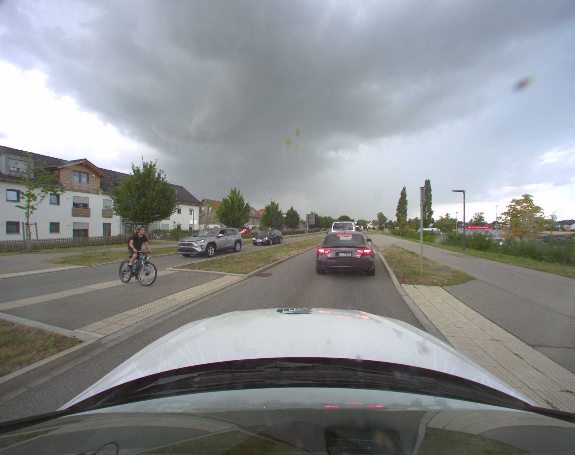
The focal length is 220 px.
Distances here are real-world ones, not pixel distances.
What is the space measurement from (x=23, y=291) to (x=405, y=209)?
78.3 meters

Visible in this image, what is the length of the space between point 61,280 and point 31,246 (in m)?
15.0

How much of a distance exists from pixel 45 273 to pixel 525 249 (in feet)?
80.3

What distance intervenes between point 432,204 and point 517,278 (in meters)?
73.5

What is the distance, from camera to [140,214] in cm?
1734

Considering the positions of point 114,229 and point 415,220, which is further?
point 415,220

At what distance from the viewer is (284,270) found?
7828 mm

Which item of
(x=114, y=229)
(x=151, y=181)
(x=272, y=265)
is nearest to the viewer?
(x=272, y=265)

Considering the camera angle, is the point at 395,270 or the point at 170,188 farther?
the point at 170,188

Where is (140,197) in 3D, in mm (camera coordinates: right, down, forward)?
(-11168, -2104, 15867)

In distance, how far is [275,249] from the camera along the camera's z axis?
1438cm

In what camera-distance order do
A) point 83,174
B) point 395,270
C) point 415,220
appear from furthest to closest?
1. point 415,220
2. point 83,174
3. point 395,270

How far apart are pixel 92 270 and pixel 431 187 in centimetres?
8046

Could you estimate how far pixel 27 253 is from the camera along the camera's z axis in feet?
50.2

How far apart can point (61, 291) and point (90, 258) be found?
819 centimetres

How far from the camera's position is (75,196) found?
23.9 m

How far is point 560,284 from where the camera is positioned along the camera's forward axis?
5.55 meters

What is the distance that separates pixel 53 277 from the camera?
23.3 feet

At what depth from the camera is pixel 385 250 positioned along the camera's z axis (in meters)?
13.6

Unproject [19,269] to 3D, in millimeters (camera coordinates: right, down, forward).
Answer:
(-11100, 1738, 8768)

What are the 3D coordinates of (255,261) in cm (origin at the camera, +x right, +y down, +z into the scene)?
(-161, 153, 953)

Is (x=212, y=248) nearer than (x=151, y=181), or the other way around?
(x=212, y=248)

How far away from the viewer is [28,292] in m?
5.37
